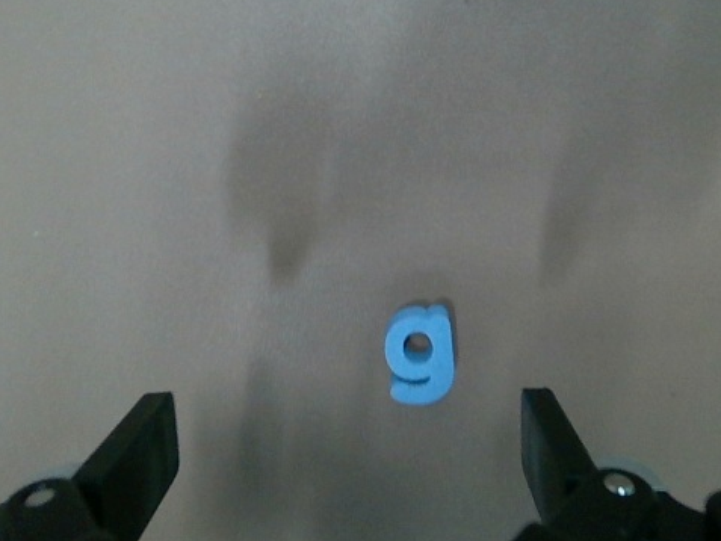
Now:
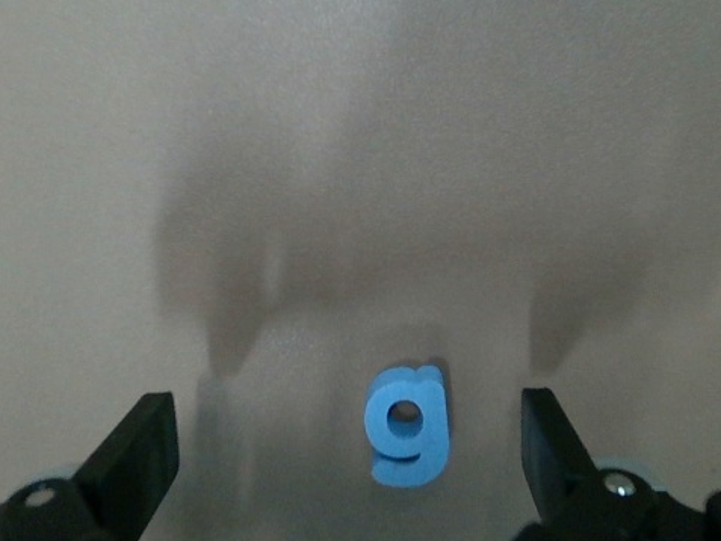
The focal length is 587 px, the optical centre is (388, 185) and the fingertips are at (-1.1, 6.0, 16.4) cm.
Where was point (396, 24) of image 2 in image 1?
[412, 25]
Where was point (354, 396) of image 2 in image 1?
[376, 329]
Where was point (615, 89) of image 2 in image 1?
[591, 78]
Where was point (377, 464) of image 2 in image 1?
[394, 386]
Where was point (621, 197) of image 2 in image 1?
[598, 166]
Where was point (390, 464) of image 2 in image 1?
[406, 386]
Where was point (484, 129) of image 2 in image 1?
[483, 110]
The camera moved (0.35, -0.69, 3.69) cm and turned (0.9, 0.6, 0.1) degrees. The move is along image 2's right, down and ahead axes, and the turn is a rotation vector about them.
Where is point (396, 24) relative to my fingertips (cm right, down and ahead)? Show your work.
Same point in image 1: (412, 25)
Lens distortion: small, but the point shifts too little to triangulate reliably
Estimated depth ≈ 15.6 cm
Right of the camera = (x - centre x) · depth / focal length = (396 - 388) · 15.6 / 587 = 0.2 cm
Down from the camera = (y - centre y) · depth / focal length = (24 - 185) · 15.6 / 587 = -4.3 cm
Offset = (right, down, depth) - fingertips = (0.2, -4.3, 15.6) - (-1.1, 6.0, 16.4) = (1.3, -10.3, -0.8) cm
Between the fingers? no
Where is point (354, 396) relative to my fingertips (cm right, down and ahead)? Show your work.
Same point in image 1: (376, 329)
Lens distortion: small
With the camera's turn undone = (376, 329) rotated by (-0.9, -0.6, -0.1) degrees = (370, 339)
Parallax in y = 339 - 396 = -57 px
Pixels from centre = 339 - 185 = 154 px
Depth = (focal length · move down - pixels from centre · move ahead) / parallax = (587 · (-0.69) - 154 · 3.69) / (-57) = (-405.03 - 568.26) / (-57) = -973.29 / (-57) = 17.1 cm
Right of the camera = (x - centre x) · depth / focal length = (354 - 388) · 17.1 / 587 = -1.0 cm
Down from the camera = (y - centre y) · depth / focal length = (396 - 185) · 17.1 / 587 = 6.1 cm
Offset = (right, down, depth) - fingertips = (-1.0, 6.1, 17.1) - (-1.1, 6.0, 16.4) = (0.1, 0.1, 0.7) cm
Between the fingers? maybe
